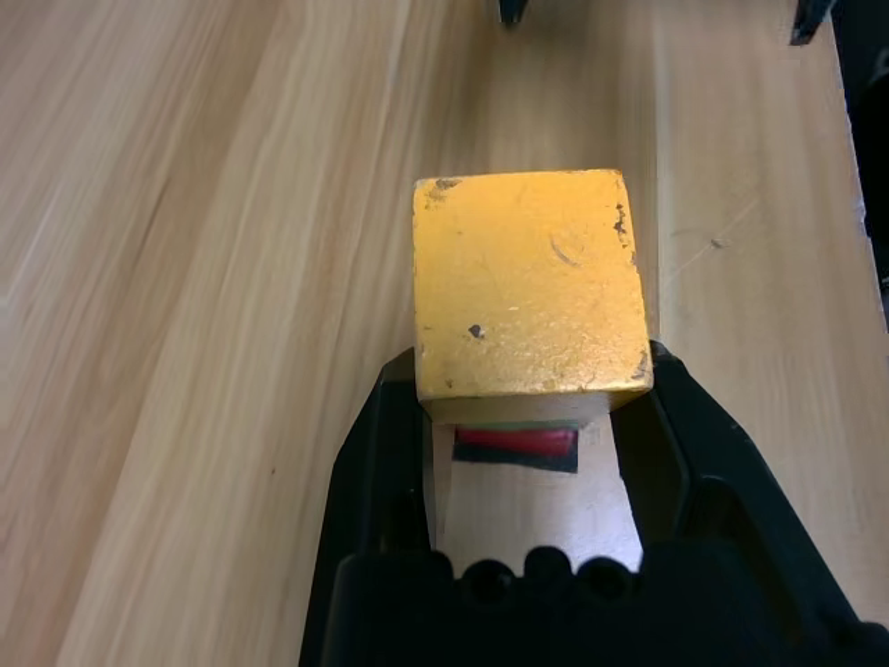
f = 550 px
Q1. Would you mind estimating how wide the yellow block is? [millimetres]
A1. about 41 mm

